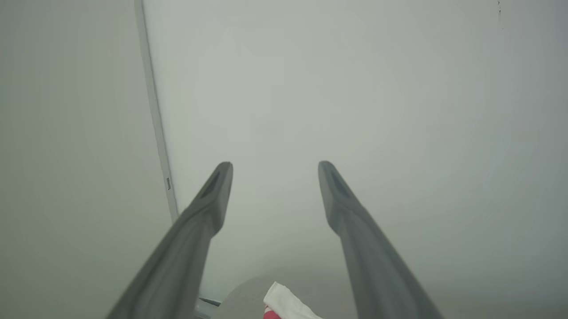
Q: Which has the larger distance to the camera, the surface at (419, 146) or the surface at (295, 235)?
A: The surface at (295, 235)
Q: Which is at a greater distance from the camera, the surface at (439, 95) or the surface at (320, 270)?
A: The surface at (320, 270)
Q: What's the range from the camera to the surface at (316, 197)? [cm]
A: 58 cm
